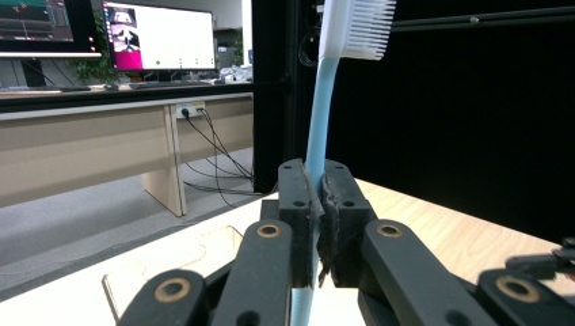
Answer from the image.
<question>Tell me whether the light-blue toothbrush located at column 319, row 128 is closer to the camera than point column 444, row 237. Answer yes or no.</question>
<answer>Yes.</answer>
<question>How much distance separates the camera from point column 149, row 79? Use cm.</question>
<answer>About 177 cm.</answer>
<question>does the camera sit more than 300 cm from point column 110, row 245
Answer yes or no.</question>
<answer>No.</answer>
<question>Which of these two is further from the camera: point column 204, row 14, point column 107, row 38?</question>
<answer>Point column 204, row 14.</answer>
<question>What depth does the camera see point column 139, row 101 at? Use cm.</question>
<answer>About 98 cm.</answer>
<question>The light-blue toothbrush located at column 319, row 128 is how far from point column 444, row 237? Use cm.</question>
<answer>About 46 cm.</answer>
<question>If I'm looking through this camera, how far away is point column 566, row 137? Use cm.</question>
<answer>About 87 cm.</answer>
